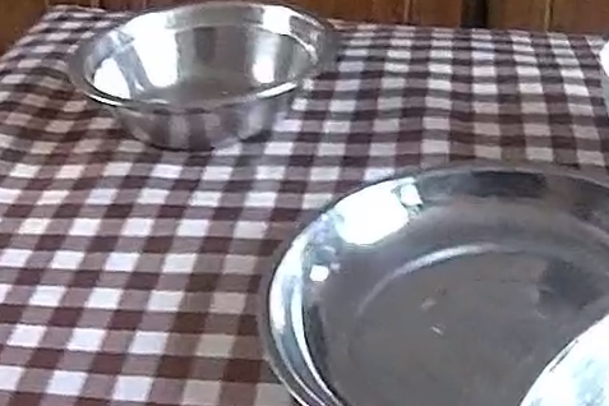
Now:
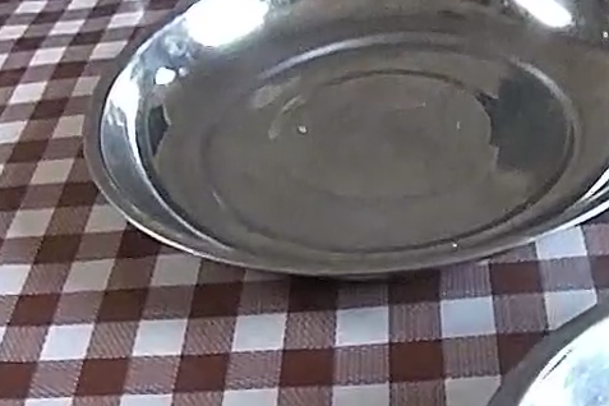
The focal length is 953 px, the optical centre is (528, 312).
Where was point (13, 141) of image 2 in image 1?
[172, 310]
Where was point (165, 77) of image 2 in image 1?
[319, 274]
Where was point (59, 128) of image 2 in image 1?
[215, 303]
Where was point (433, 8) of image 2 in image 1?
[541, 222]
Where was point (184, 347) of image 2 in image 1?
out of view
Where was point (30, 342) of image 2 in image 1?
out of view
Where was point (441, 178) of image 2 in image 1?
hidden
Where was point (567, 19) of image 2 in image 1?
out of view
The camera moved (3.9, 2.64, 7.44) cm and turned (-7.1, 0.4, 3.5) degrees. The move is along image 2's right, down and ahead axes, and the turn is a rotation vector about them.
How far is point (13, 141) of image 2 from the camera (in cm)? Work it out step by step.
In image 1: (172, 310)
Lens distortion: too large to triangulate
Depth by eye: about 33.5 cm
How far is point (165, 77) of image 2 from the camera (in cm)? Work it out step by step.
In image 1: (319, 274)
Lens distortion: too large to triangulate
Depth by eye: about 34.0 cm
